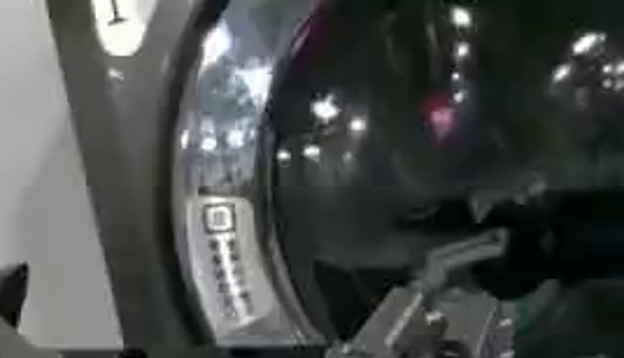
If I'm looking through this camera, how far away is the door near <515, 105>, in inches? 27 in
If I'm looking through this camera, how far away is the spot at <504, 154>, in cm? 67 cm
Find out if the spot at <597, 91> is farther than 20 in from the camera Yes
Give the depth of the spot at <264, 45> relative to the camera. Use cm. 60 cm
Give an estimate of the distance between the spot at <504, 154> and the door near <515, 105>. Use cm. 4 cm
